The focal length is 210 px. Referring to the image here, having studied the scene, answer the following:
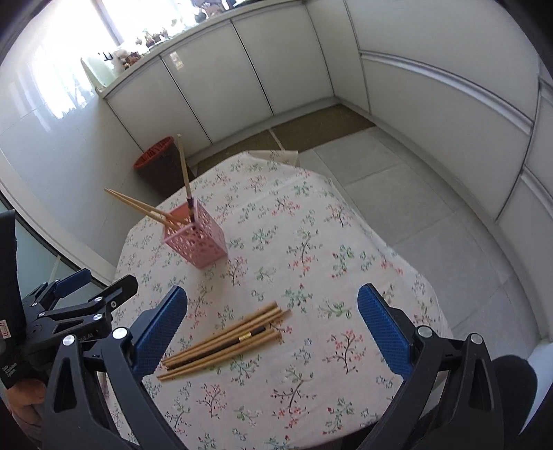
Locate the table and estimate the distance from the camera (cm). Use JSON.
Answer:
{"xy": [311, 215], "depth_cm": 36.9}

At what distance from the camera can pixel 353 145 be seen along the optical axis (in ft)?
2.837

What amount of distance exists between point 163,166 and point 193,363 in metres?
0.924

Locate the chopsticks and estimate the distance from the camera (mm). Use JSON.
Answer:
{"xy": [225, 343], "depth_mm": 274}

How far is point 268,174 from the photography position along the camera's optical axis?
490 mm

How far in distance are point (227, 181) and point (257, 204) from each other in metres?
0.134

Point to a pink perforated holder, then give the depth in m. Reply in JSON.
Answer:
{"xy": [197, 242], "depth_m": 0.340}

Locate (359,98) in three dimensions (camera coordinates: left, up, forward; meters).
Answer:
(-0.428, 0.642, 0.848)

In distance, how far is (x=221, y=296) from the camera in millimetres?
334

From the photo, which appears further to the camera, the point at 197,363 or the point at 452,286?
the point at 452,286

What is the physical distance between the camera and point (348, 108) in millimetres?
1080

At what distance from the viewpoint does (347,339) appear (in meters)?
0.229

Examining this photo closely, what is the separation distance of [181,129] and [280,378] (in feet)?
4.101

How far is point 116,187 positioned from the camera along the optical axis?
0.781 m

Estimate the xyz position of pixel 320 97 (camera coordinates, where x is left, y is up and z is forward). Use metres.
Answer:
(-0.290, 0.798, 1.092)

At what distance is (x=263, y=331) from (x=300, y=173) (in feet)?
1.068

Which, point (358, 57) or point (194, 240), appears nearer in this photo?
point (194, 240)

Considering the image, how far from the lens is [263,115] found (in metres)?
1.122

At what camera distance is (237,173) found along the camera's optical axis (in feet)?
1.718

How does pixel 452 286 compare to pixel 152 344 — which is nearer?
pixel 152 344
